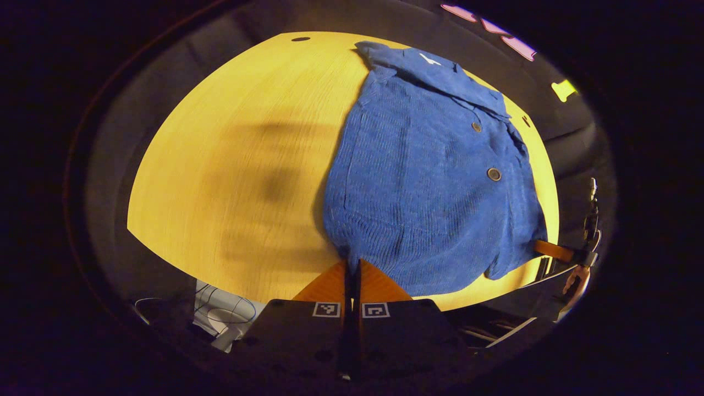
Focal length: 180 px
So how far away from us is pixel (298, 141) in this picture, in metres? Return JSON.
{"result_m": 0.188}
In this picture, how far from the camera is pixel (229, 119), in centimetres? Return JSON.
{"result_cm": 18.2}
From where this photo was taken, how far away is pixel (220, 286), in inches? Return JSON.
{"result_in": 5.7}
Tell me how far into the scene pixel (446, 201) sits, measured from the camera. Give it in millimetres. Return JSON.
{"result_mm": 189}
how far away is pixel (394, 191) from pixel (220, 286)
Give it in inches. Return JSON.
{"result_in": 9.7}
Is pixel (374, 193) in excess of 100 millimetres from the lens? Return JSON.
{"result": true}
